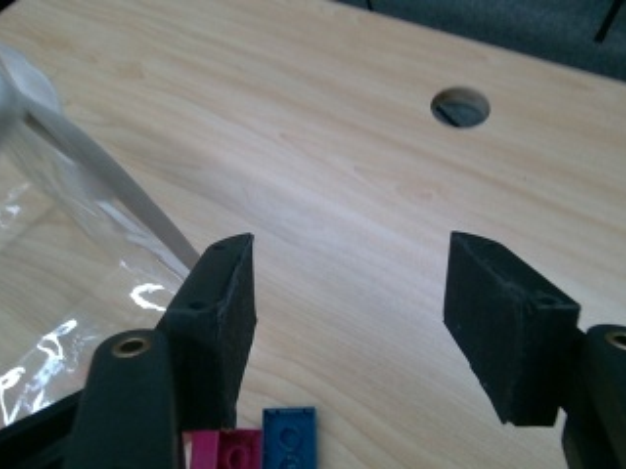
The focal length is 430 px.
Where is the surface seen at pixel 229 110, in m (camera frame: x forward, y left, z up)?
(0.394, 0.077, 0.115)

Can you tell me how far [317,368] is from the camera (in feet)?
0.90

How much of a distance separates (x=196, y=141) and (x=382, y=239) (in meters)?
0.19

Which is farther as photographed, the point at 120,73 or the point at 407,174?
the point at 120,73

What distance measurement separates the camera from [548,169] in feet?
1.07

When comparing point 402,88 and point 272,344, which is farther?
point 402,88

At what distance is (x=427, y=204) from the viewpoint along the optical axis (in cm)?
32.3

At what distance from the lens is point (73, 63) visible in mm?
456

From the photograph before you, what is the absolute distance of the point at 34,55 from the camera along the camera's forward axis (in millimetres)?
470

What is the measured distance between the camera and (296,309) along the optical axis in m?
0.29

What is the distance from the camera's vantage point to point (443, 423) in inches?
9.87

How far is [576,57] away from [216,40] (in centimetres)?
123.6

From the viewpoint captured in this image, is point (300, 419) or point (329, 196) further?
point (329, 196)

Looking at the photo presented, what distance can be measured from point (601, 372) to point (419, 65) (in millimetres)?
384

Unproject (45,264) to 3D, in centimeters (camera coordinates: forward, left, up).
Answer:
(33.5, 21.1, -2.4)

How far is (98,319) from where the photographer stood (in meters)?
0.31

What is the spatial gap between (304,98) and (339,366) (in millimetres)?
242
